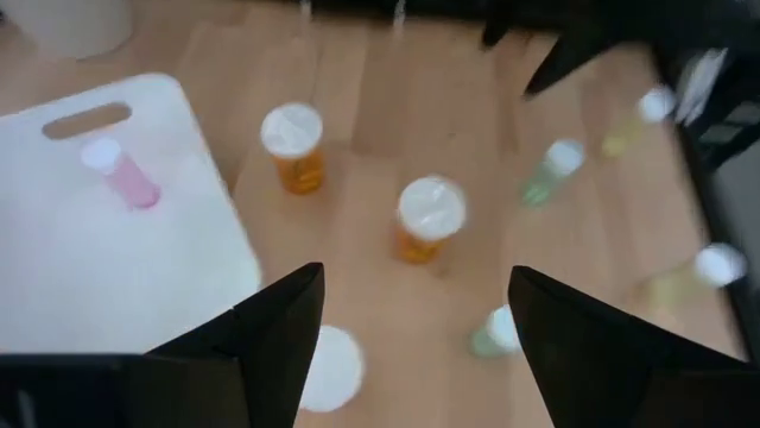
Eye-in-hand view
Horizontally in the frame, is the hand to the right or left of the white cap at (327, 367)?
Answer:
right
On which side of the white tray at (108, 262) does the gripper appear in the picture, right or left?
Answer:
right
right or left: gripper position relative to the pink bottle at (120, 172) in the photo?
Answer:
right
